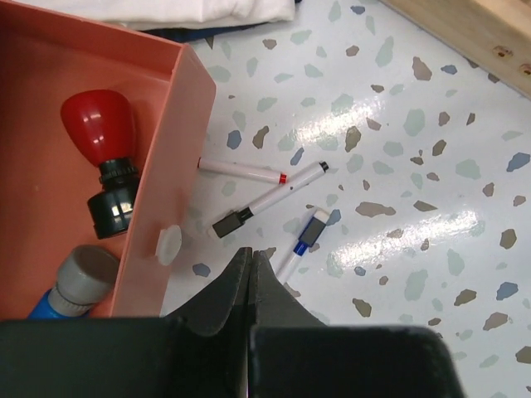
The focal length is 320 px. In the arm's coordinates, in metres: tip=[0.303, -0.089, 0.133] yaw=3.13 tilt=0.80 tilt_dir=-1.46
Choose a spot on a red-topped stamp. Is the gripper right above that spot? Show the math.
Red-topped stamp: pixel (99, 133)
Where the gripper would land: (276, 223)
Offset right in the image ≈ -0.085 m
Offset up in the image ≈ 0.059 m
Image right, in the arm's axes = (cos(yaw), sin(yaw)) = (cos(3.13), sin(3.13)) = (-1.000, 0.012)
Image up, in the arm's axes = (-sin(yaw), cos(yaw)) = (-0.012, -1.000)
Move = offset right × image right + offset up × image up = -0.085 × (-1.000, 0.012) + 0.059 × (-0.012, -1.000) = (0.084, -0.060) m
Goal = tip + move = (0.303, -0.089) + (0.084, -0.060) = (0.387, -0.149) m
Distance to move = √(0.084² + (-0.060)²) = 0.103 m
Lined up (within 0.02 m)? 0.103 ≥ 0.02, so no
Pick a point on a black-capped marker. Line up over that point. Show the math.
Black-capped marker: pixel (270, 199)
Where the gripper would land: (276, 223)
Offset right in the image ≈ -0.005 m
Offset up in the image ≈ 0.020 m
Image right, in the arm's axes = (cos(yaw), sin(yaw)) = (cos(3.13), sin(3.13)) = (-1.000, 0.012)
Image up, in the arm's axes = (-sin(yaw), cos(yaw)) = (-0.012, -1.000)
Move = offset right × image right + offset up × image up = -0.005 × (-1.000, 0.012) + 0.020 × (-0.012, -1.000) = (0.005, -0.020) m
Goal = tip + move = (0.303, -0.089) + (0.005, -0.020) = (0.308, -0.109) m
Distance to move = √(0.005² + (-0.020)²) = 0.021 m
Lined up to begin with (within 0.02 m)? 0.021 ≥ 0.02, so no
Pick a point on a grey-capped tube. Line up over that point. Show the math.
Grey-capped tube: pixel (79, 278)
Where the gripper would land: (276, 223)
Offset right in the image ≈ -0.097 m
Offset up in the image ≈ -0.018 m
Image right, in the arm's axes = (cos(yaw), sin(yaw)) = (cos(3.13), sin(3.13)) = (-1.000, 0.012)
Image up, in the arm's axes = (-sin(yaw), cos(yaw)) = (-0.012, -1.000)
Move = offset right × image right + offset up × image up = -0.097 × (-1.000, 0.012) + (-0.018) × (-0.012, -1.000) = (0.097, 0.017) m
Goal = tip + move = (0.303, -0.089) + (0.097, 0.017) = (0.400, -0.072) m
Distance to move = √(0.097² + 0.017²) = 0.098 m
Lined up to begin with (within 0.02 m)? 0.098 ≥ 0.02, so no
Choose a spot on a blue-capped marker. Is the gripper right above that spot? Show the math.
Blue-capped marker: pixel (303, 240)
Where the gripper would land: (276, 223)
Offset right in the image ≈ 0.022 m
Offset up in the image ≈ -0.012 m
Image right, in the arm's axes = (cos(yaw), sin(yaw)) = (cos(3.13), sin(3.13)) = (-1.000, 0.012)
Image up, in the arm's axes = (-sin(yaw), cos(yaw)) = (-0.012, -1.000)
Move = offset right × image right + offset up × image up = 0.022 × (-1.000, 0.012) + (-0.012) × (-0.012, -1.000) = (-0.022, 0.012) m
Goal = tip + move = (0.303, -0.089) + (-0.022, 0.012) = (0.281, -0.077) m
Distance to move = √((-0.022)² + 0.012²) = 0.025 m
Lined up (within 0.02 m)? 0.025 ≥ 0.02, so no
